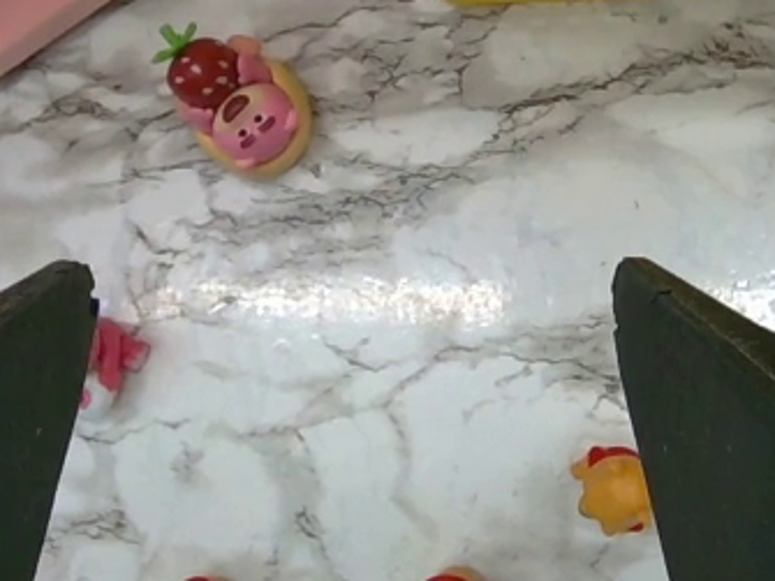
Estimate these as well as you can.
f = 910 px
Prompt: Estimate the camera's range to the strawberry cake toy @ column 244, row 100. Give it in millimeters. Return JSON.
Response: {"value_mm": 391}

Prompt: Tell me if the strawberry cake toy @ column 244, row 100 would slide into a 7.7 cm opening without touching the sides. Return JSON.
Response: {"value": true}

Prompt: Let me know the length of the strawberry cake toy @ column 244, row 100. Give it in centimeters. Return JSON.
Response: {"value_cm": 8.1}

